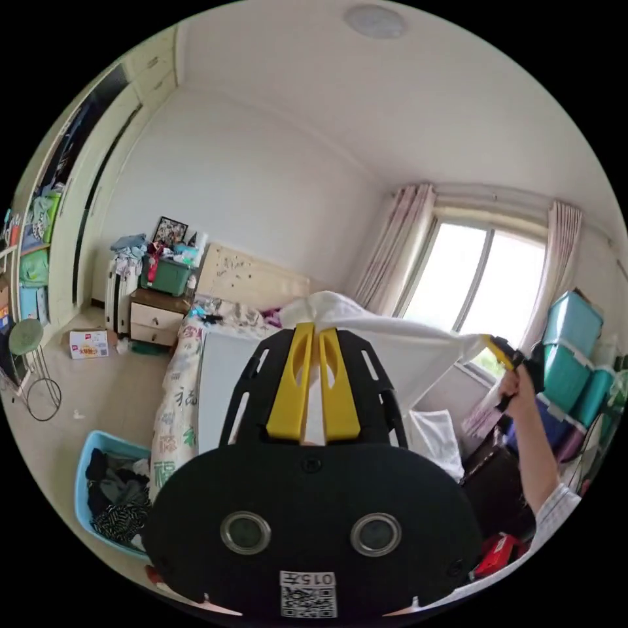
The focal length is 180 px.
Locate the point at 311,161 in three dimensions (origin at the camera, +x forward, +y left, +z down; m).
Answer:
(1.760, 0.045, -1.953)

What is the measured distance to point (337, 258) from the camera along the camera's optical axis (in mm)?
2552

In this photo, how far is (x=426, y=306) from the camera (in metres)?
2.029

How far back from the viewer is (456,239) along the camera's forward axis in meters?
1.766

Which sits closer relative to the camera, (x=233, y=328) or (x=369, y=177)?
(x=233, y=328)

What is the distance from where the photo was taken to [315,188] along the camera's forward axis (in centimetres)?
195.3

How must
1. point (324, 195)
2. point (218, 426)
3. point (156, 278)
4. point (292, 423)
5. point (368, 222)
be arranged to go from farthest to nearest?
point (368, 222) → point (324, 195) → point (156, 278) → point (218, 426) → point (292, 423)

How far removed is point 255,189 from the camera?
5.425 feet

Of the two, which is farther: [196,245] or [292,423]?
[196,245]

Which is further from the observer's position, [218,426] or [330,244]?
[330,244]

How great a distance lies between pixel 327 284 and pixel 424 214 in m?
1.649

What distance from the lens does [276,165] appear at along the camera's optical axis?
5.318 feet

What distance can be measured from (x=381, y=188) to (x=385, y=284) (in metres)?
1.663

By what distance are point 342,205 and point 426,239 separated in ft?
4.023

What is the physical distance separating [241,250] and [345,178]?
1.693m

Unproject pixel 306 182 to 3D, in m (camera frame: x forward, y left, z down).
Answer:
(1.870, 0.108, -1.679)

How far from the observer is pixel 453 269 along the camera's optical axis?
1.785 metres

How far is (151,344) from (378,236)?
3048 millimetres

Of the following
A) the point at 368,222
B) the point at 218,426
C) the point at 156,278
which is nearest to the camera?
the point at 218,426

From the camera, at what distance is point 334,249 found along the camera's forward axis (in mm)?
2461

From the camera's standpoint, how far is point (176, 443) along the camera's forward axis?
48.6 centimetres

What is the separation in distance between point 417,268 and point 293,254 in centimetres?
161.2

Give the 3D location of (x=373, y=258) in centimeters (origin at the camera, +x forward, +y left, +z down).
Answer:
(243.4, -82.8, -88.3)
